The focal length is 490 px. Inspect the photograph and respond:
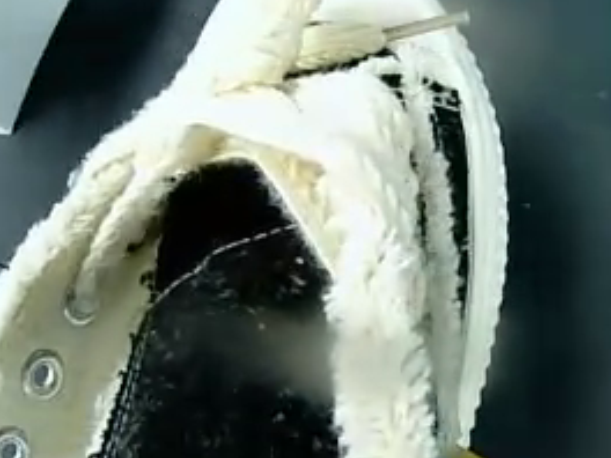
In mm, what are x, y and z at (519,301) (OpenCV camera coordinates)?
(91, 31, 194)

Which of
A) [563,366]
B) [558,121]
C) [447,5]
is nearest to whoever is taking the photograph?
[563,366]

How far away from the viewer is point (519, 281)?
196mm

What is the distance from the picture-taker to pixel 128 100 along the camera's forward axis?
24.4cm

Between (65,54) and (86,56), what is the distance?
19 mm

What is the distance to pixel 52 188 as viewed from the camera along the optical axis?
24.1 centimetres

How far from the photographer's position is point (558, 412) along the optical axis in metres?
0.180

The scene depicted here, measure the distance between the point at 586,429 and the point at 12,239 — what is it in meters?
0.307

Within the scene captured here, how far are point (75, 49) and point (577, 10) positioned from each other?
0.288 metres

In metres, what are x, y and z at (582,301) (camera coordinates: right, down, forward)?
(0.121, 0.031, 0.189)

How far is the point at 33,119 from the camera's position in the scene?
25.4cm

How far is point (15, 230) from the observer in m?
0.240

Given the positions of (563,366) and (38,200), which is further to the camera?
(38,200)

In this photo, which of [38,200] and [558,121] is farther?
[38,200]

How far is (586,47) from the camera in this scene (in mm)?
214

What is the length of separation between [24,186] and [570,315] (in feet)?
0.950

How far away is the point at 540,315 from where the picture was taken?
191 millimetres

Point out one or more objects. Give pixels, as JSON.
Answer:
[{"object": "cream fleece-lined shoe", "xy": [260, 345]}]
